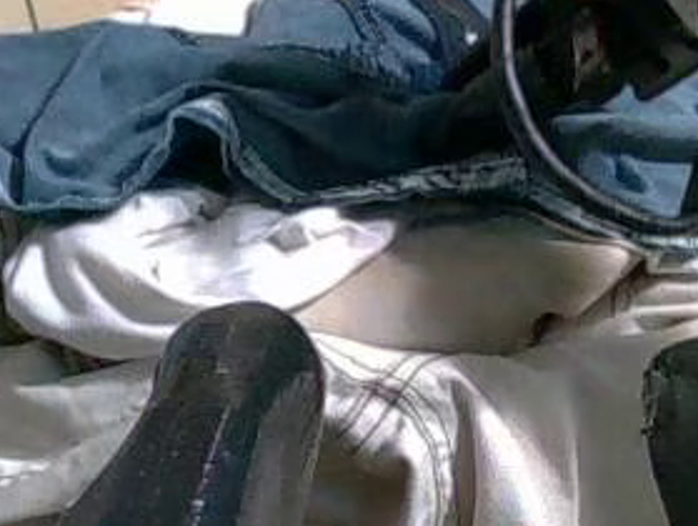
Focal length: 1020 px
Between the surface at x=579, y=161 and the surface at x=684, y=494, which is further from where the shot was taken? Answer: the surface at x=579, y=161
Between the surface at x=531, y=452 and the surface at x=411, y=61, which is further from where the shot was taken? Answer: the surface at x=411, y=61
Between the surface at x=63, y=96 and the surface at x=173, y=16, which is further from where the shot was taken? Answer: the surface at x=173, y=16
